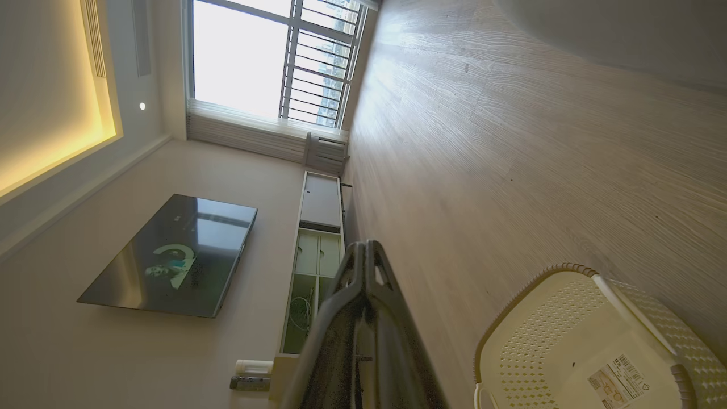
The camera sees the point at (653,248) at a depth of 40 cm.
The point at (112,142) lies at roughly 279 cm from the camera.
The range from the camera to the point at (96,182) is 256 cm.
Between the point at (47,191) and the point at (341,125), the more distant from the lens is the point at (341,125).
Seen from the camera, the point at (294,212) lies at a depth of 284 cm.
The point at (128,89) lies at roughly 297 cm from the camera.
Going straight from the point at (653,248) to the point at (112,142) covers 388 cm.
